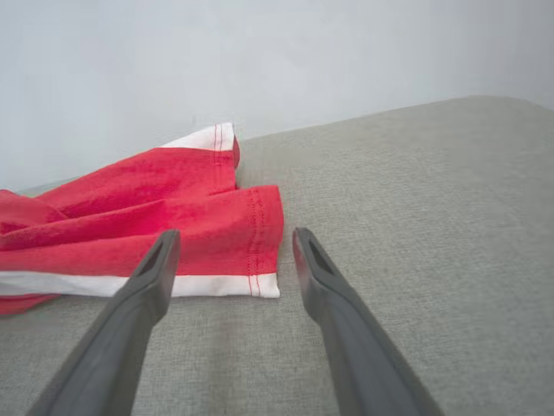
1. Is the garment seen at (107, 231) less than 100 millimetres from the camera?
no
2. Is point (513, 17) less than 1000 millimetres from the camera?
yes
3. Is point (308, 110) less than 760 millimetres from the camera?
yes
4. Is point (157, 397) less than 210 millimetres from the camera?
yes
